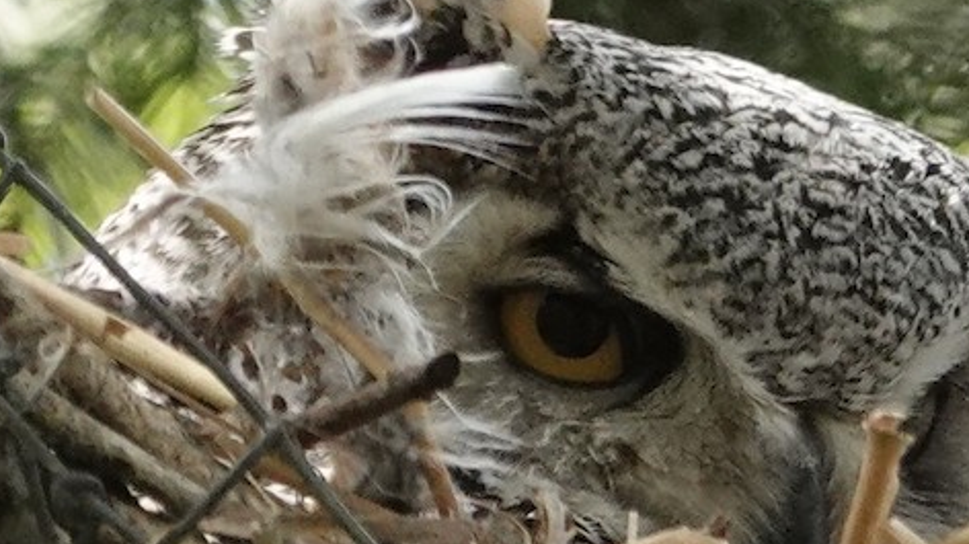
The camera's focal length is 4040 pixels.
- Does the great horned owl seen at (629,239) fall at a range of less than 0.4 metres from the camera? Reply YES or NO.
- NO.
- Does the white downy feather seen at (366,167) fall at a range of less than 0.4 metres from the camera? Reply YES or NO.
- NO.
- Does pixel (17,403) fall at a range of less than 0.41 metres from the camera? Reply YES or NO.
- NO.
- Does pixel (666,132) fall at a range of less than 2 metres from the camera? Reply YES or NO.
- YES.
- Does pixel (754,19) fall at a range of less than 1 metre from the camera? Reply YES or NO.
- YES.
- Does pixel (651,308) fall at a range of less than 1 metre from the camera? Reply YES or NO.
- YES.
